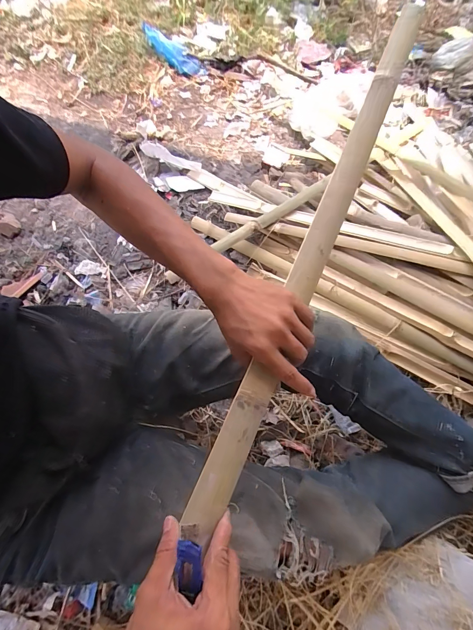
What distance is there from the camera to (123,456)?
0.435 metres

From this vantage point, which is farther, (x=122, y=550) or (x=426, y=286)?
(x=426, y=286)

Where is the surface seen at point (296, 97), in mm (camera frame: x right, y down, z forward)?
(211, -771, 1121)

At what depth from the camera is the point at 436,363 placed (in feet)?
2.361

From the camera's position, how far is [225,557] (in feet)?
0.971

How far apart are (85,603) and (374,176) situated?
120.6cm

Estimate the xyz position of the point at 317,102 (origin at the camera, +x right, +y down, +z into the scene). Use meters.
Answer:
(0.275, -0.723, 1.075)

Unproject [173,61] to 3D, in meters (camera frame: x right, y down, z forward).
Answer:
(-0.219, -0.877, 1.095)

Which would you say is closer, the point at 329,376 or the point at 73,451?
the point at 73,451

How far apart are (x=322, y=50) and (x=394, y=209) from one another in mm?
791

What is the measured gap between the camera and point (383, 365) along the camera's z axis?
0.546 m

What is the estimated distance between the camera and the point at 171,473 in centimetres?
43.5

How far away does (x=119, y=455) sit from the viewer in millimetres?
435

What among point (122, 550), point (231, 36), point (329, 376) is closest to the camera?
point (122, 550)

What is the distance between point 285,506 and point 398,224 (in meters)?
0.724

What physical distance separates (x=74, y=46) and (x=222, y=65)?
526 mm

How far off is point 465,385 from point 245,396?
1.962 ft

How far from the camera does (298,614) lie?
547 mm

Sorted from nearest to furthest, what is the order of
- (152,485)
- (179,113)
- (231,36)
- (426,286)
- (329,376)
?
(152,485)
(329,376)
(426,286)
(179,113)
(231,36)

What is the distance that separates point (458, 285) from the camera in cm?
73.8

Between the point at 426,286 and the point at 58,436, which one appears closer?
the point at 58,436

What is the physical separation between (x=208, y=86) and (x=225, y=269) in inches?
42.13

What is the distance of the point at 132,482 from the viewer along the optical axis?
41.2cm
